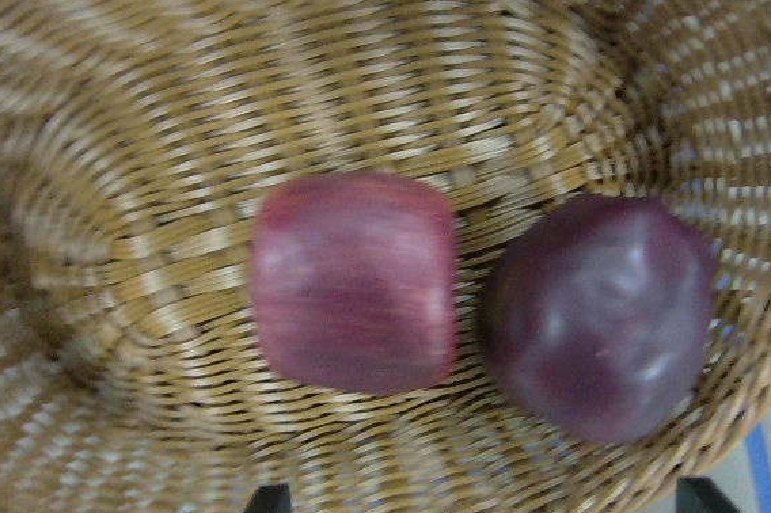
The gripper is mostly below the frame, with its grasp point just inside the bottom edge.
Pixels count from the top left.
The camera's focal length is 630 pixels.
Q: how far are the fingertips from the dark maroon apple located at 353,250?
I estimate 7.8 centimetres.
